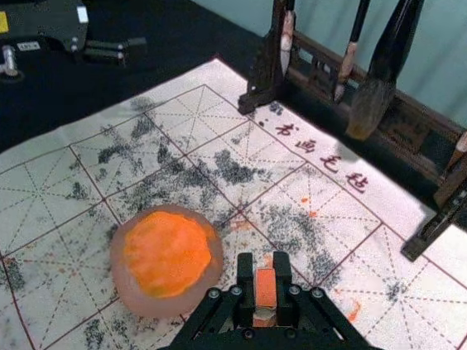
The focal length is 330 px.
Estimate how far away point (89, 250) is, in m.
0.30
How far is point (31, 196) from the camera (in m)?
0.34
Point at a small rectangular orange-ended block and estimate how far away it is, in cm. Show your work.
Location: (264, 275)
Opposite edges: (265, 268), (265, 307)
Size in the image = 307 - 268 = 39 px
True size ≈ 1.7 cm
Depth = focal length * true size / size in the image = 330 * 1.7 / 39 = 14.4 cm
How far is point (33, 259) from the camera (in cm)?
29.2
